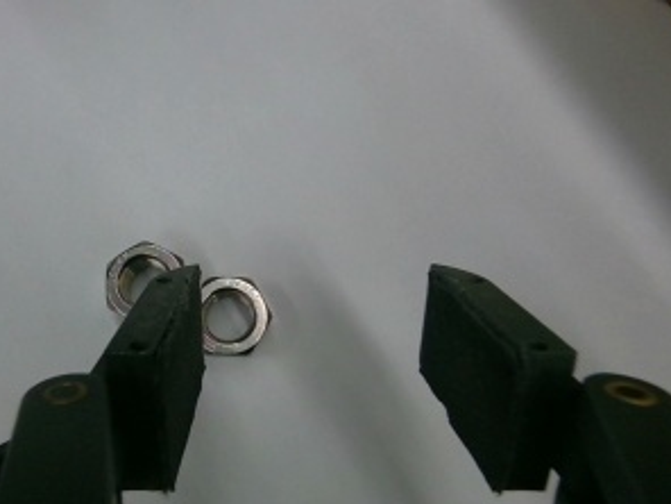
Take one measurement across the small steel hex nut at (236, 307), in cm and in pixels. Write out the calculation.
True size ≈ 2.1 cm
Edge pixels: (236, 278), (236, 353)
Apparent size = 353 - 278 = 75 px
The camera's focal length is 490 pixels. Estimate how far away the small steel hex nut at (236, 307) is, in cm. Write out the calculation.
Depth = focal length × true size / apparent size = 490 × 2.1 / 75 = 13.7 cm
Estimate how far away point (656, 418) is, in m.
0.060
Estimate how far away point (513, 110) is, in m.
0.160
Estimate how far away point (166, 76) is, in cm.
15.7
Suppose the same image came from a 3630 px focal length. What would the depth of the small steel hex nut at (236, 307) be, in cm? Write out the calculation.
Depth = focal length × true size / apparent size = 3630 × 2.1 / 75 = 101.6 cm
